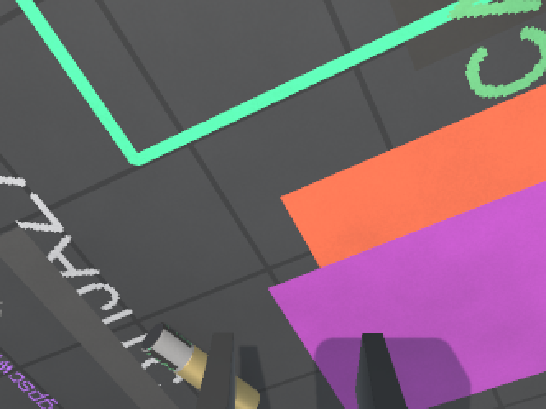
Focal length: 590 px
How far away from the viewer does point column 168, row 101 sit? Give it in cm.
Depth: 14.7 cm.
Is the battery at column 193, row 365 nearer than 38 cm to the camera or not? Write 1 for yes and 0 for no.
1
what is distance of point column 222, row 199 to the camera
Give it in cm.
Point column 222, row 199 sits about 16.3 cm away.
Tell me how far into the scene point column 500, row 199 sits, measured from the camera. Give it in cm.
It's about 16.4 cm away.
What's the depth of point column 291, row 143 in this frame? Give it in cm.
Around 15.4 cm.
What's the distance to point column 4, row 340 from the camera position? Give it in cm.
Estimated at 19.0 cm.
